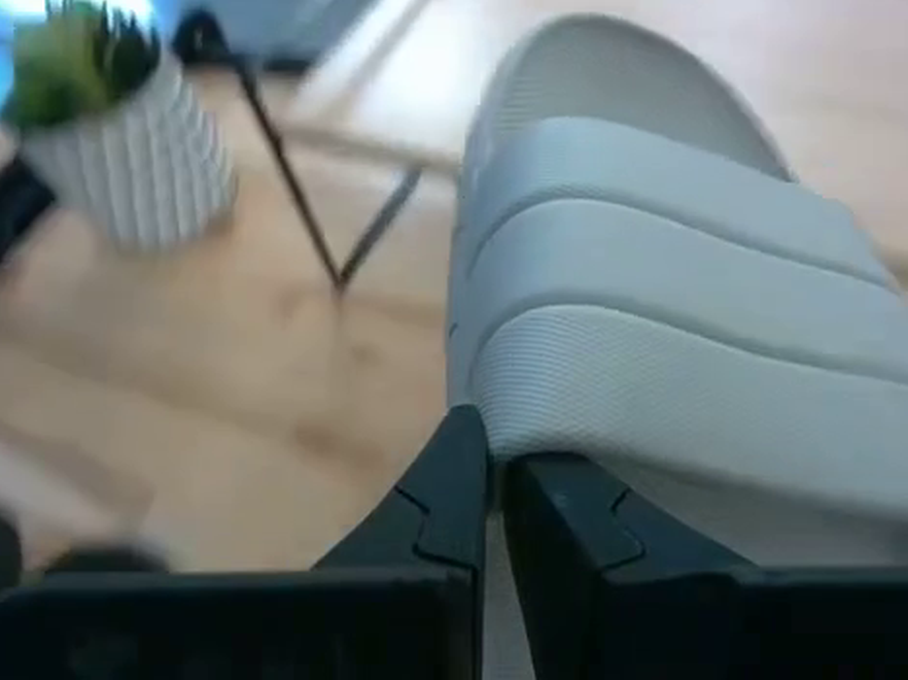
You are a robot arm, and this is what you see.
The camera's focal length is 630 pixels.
Quick check: width of the small potted plant seen at (109, 123) (centimetres)? Tell me briefly. Approximately 12.6 cm.
